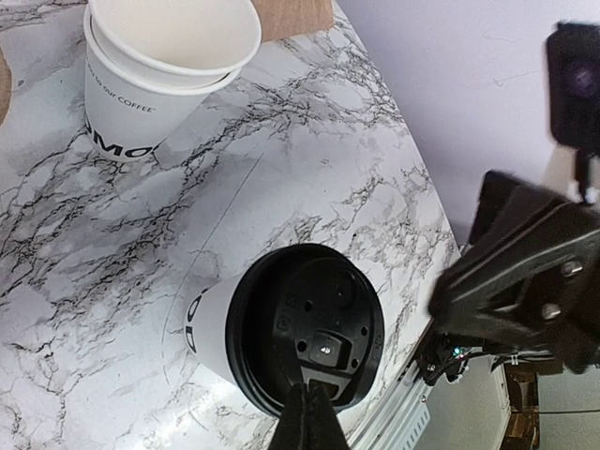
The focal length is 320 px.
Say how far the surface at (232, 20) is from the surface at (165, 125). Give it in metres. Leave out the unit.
0.069
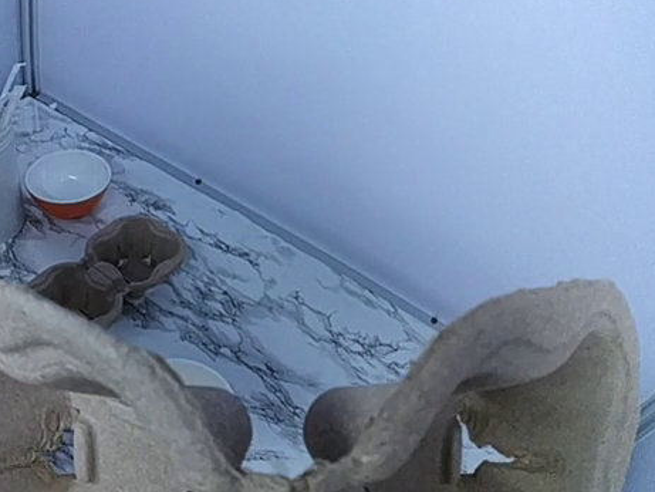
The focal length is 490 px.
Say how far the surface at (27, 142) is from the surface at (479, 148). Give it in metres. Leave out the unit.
0.678
